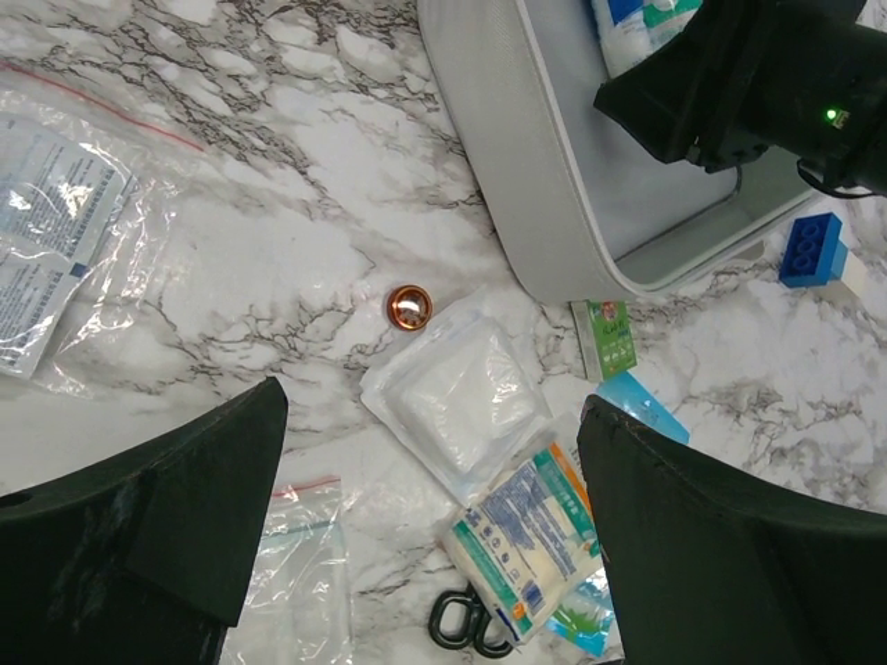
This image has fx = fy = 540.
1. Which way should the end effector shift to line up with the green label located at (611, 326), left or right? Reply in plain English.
Right, I think.
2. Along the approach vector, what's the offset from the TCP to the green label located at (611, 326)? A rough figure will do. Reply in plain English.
Approx. 161 mm.
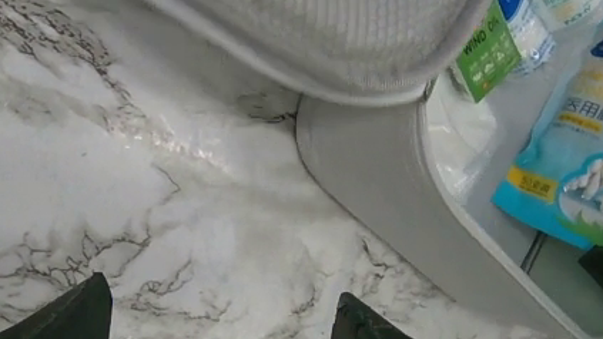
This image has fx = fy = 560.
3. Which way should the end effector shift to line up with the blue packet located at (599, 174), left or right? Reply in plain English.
Right, I think.
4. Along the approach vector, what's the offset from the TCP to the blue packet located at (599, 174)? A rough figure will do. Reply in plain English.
Approx. 165 mm.
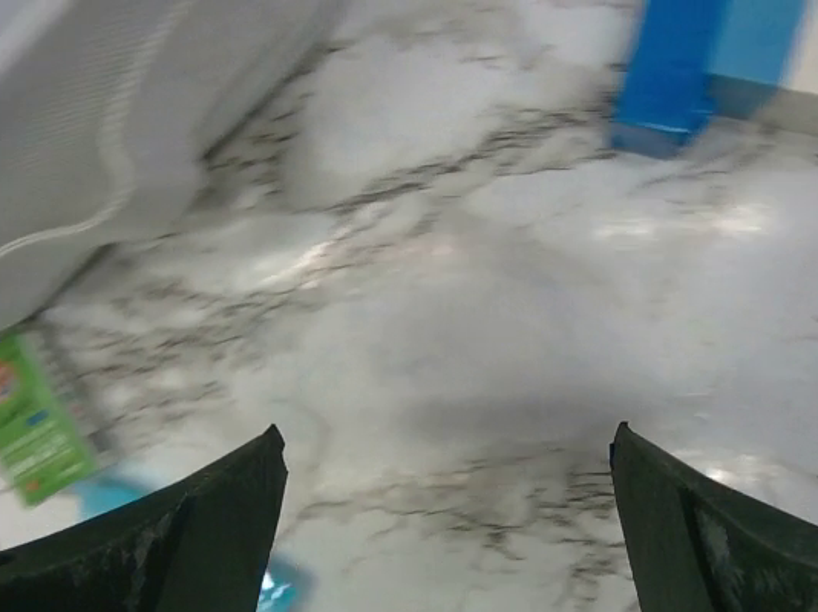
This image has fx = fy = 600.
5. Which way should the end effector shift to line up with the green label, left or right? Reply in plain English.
Left, I think.
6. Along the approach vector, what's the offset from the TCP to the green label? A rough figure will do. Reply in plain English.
Approx. 42 mm.
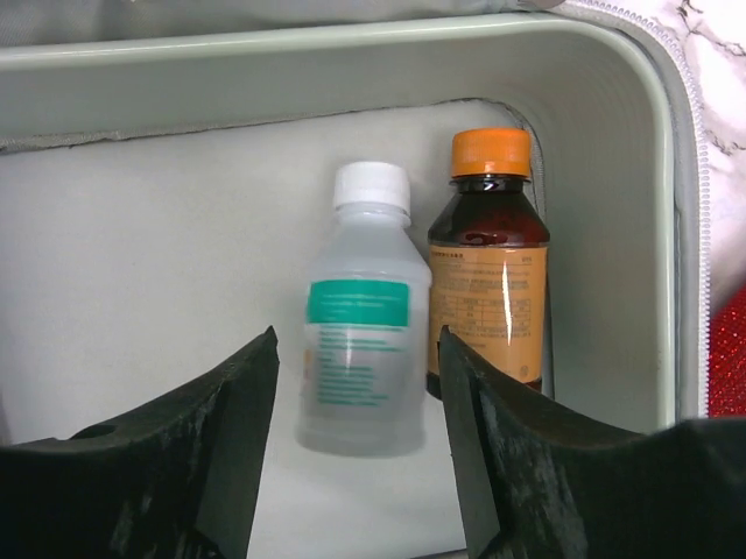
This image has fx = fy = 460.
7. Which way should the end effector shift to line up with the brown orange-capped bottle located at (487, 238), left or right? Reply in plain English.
Right, I think.
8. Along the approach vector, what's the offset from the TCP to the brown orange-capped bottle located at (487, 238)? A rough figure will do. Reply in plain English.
Approx. 30 mm.
